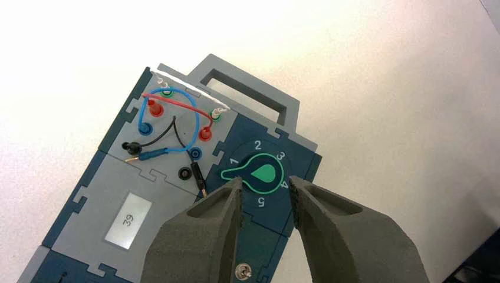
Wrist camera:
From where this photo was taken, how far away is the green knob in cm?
about 26.9 cm
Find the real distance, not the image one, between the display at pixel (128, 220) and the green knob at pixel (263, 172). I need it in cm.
about 14.6 cm
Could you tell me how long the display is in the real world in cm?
about 5.1 cm
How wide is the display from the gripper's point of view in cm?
about 2.6 cm
